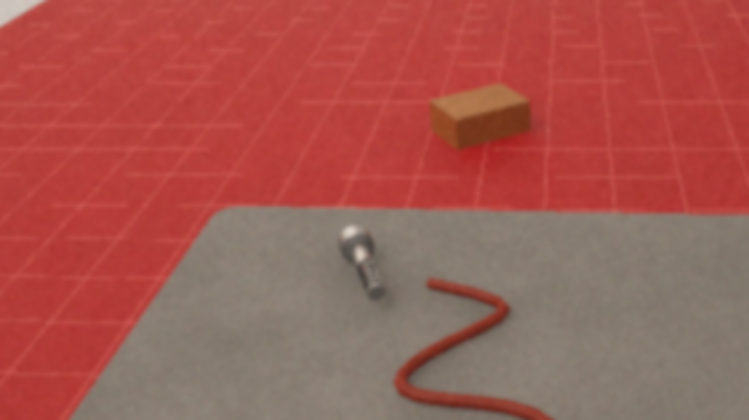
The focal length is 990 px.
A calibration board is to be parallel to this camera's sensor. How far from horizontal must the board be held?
62°
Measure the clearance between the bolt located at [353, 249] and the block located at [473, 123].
11 cm
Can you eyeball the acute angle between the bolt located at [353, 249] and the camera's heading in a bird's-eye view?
10°
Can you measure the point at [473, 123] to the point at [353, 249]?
14 cm
